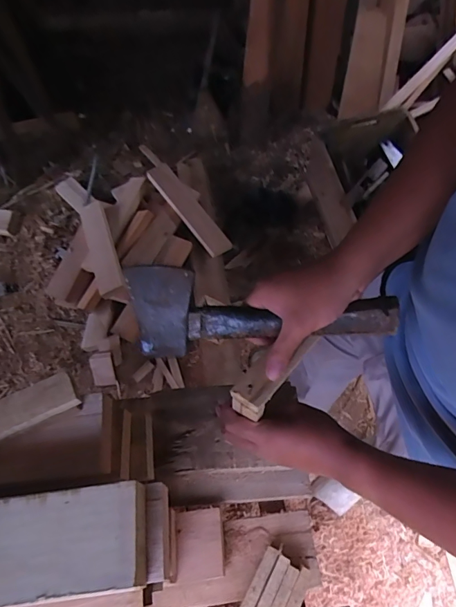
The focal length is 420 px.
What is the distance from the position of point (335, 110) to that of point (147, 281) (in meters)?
1.70

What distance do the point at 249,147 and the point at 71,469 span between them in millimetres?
1612

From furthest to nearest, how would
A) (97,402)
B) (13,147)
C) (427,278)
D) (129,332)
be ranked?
(13,147) → (129,332) → (97,402) → (427,278)

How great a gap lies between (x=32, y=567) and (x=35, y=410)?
0.14 metres

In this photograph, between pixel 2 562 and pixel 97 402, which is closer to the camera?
pixel 2 562

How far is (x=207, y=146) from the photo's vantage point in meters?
1.84

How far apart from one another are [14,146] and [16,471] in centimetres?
176.7

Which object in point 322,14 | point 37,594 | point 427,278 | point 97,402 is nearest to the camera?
point 37,594

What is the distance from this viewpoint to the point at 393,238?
399mm

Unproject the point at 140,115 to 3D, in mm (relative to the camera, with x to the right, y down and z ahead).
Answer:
(-351, -761, 1861)

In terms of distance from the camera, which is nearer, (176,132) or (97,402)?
(97,402)

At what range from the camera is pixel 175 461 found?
53.6cm

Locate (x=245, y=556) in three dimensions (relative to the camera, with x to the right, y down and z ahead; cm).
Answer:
(2.3, 32.5, 50.1)

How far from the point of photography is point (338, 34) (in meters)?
1.73

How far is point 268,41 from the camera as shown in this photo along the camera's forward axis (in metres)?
1.57

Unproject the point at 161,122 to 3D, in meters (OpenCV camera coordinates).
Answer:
(-0.271, -0.751, 1.889)

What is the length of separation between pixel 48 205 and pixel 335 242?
3.623ft

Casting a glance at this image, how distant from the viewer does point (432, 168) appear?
389 mm

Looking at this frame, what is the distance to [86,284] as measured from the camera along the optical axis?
1.50m

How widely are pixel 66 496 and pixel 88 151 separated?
181.8 cm

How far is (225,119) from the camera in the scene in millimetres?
1688

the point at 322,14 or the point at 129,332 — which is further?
the point at 322,14

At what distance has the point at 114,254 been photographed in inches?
59.91
